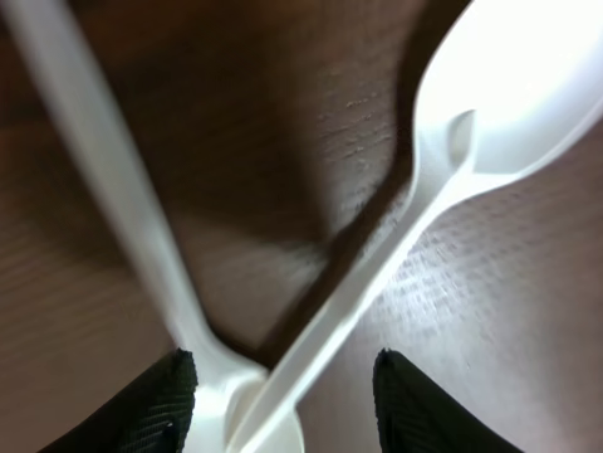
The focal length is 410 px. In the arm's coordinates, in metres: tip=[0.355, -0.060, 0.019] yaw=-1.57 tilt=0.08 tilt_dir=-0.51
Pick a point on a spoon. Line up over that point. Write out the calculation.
Spoon: at (88, 118)
Going straight down, the gripper lands at: (272, 309)
Offset right in the picture ≈ -0.043 m
Offset up in the picture ≈ 0.055 m
Picture right, in the arm's axes = (cos(yaw), sin(yaw)) = (cos(-1.57), sin(-1.57)) = (0.001, -1.000)
Picture up, in the arm's axes = (-sin(yaw), cos(yaw)) = (1.000, 0.001)
Move = offset right × picture right + offset up × picture up = -0.043 × (0.001, -1.000) + 0.055 × (1.000, 0.001) = (0.055, 0.043) m
Goal = tip + move = (0.355, -0.060) + (0.055, 0.043) = (0.410, -0.017) m
Distance to move = √(0.055² + 0.043²) = 0.070 m
Lined up already (within 0.02 m)? 0.070 ≥ 0.02, so no
